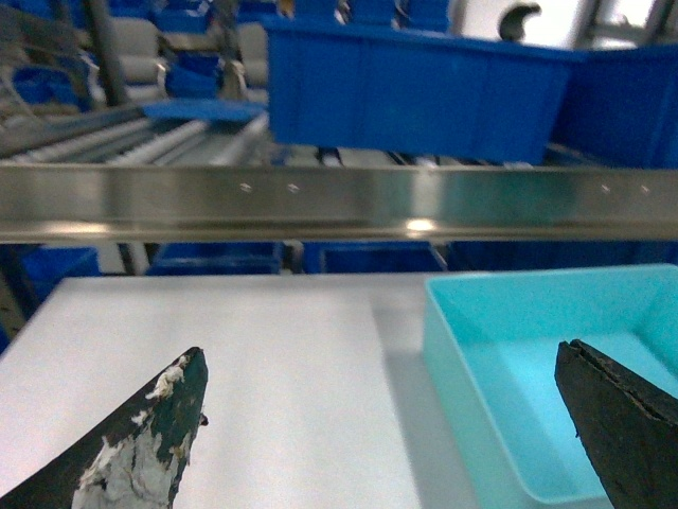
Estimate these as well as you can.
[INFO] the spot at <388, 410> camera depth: 16.9 in.
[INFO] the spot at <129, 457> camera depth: 2.7 in.
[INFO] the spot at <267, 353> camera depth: 19.4 in.
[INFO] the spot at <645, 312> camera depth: 21.0 in.
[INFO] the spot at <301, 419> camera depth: 16.5 in.
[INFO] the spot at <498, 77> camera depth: 24.8 in.
